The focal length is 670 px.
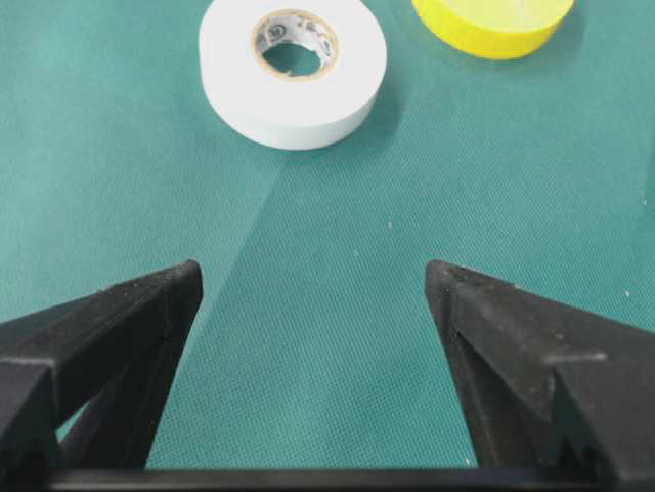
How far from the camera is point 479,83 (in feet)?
0.993

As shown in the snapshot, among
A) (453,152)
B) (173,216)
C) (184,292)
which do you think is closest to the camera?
(184,292)

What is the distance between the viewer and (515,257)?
27.2cm

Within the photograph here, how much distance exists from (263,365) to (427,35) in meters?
0.172

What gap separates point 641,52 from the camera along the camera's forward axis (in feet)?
1.056

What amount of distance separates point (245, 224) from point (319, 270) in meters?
0.034

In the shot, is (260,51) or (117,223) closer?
(117,223)

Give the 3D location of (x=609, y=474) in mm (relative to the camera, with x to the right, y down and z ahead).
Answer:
(34, 26, 78)

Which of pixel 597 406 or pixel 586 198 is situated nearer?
pixel 597 406

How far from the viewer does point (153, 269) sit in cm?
25.0

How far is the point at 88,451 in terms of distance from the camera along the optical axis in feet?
0.383

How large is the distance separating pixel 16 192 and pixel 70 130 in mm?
33

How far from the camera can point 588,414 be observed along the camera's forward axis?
7.9 centimetres

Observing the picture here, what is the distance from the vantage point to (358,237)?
266 mm

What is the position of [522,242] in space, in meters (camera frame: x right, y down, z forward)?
(0.082, -0.006, 0.275)

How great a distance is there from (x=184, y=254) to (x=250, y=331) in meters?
0.039

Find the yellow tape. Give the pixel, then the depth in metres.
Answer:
(491, 19), 0.293 metres

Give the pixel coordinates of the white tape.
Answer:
(295,70)

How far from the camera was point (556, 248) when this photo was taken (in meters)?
0.276
